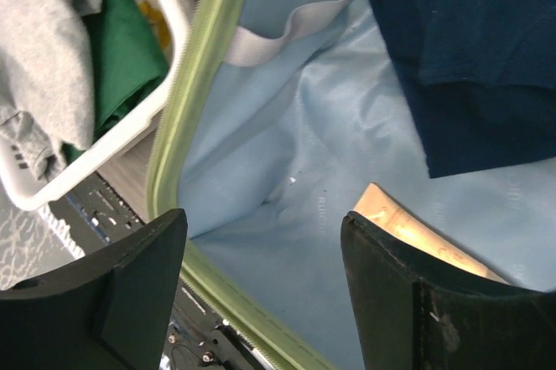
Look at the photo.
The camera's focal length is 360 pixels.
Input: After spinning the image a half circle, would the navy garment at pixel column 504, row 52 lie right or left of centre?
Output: left
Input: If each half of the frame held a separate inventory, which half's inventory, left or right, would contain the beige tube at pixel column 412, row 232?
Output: right
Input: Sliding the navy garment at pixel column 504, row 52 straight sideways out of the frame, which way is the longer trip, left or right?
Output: left
